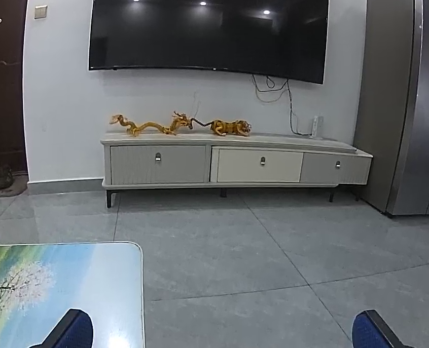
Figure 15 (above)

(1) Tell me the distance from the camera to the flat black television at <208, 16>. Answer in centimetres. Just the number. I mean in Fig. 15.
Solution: 183
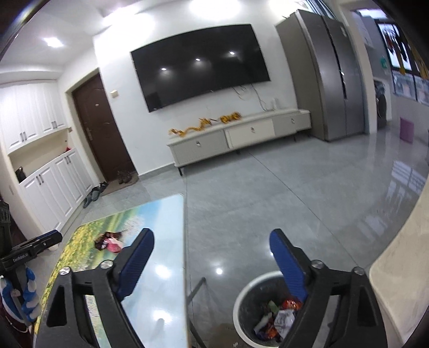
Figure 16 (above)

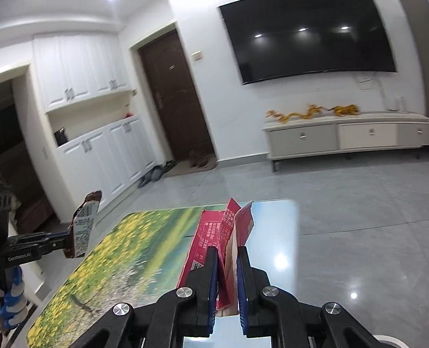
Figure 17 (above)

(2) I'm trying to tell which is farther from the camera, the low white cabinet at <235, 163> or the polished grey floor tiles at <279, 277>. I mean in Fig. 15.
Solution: low white cabinet
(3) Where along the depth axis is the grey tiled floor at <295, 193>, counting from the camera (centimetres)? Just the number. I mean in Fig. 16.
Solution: 113
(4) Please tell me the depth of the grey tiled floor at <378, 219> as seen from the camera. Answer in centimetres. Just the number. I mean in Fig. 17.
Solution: 85
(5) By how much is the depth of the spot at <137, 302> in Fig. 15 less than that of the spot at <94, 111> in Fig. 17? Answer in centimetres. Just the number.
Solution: 192
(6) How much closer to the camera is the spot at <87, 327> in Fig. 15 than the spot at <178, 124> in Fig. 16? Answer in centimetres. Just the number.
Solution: 183
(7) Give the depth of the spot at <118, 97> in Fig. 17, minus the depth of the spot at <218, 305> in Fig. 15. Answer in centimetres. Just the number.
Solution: 164
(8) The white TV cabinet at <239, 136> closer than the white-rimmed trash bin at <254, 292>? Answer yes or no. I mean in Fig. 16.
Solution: No.
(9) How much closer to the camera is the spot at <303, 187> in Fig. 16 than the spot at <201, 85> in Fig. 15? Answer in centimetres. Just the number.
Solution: 87
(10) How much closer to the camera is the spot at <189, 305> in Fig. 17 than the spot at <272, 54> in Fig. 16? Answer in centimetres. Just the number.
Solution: 152
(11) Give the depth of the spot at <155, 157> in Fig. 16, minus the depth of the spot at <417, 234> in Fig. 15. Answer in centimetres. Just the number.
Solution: 36
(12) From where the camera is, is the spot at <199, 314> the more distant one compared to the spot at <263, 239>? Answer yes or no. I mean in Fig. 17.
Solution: No.
